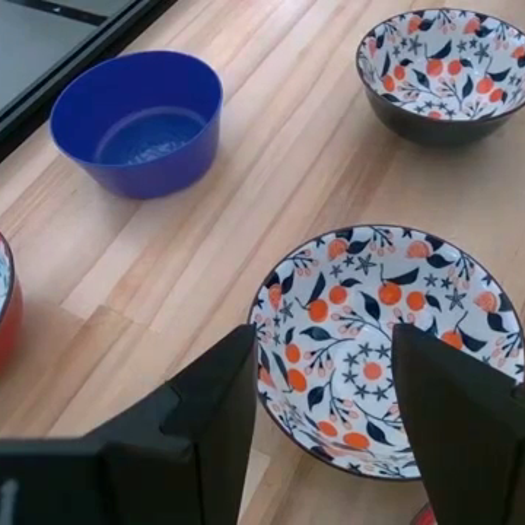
how wide the blue mini bowl @ (137, 110) is? approximately 115 millimeters
What distance is the round floral ceramic bowl @ (371, 277) from the camera at? approximately 255 millimeters
How far away from the viewer does the patterned bowl @ (448, 63) sit? approximately 355 millimeters
What's the z-distance of the blue mini bowl @ (137, 110) from the camera? approximately 373 millimeters
